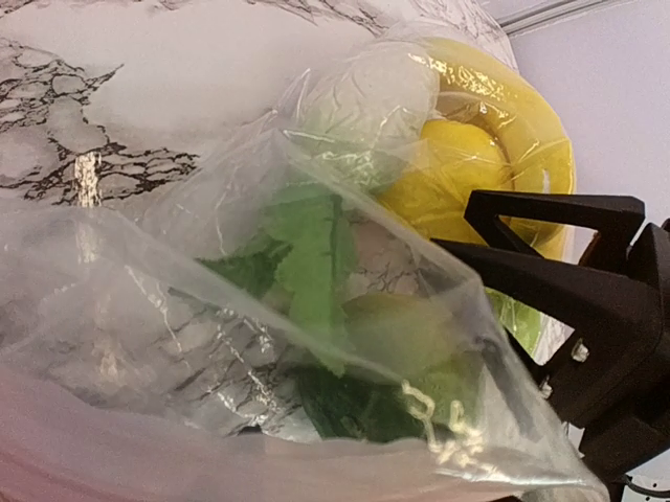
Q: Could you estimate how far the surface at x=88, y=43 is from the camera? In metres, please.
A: 0.092 m
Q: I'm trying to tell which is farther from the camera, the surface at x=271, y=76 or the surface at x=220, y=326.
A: The surface at x=271, y=76
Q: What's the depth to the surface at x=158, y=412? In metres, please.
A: 0.104 m
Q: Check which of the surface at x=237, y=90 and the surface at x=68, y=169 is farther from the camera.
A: The surface at x=237, y=90
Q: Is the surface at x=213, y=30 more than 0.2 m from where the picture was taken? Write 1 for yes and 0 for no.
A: 0
